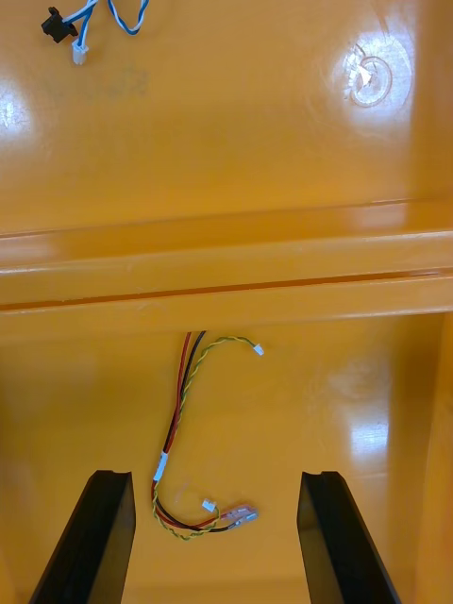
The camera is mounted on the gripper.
**camera to pixel (88, 56) distance pls**
about 17.0 cm

**Distance from camera: which is greater, pixel (33, 16) or pixel (151, 492)?**
pixel (151, 492)

**What distance is pixel (200, 182) from the camera at?**
about 18.9 cm

**So how far away from us is pixel (281, 22) in this picture?**
about 16.6 cm

**Could you estimate how far pixel (336, 313) is from the camera?**
about 14.7 cm

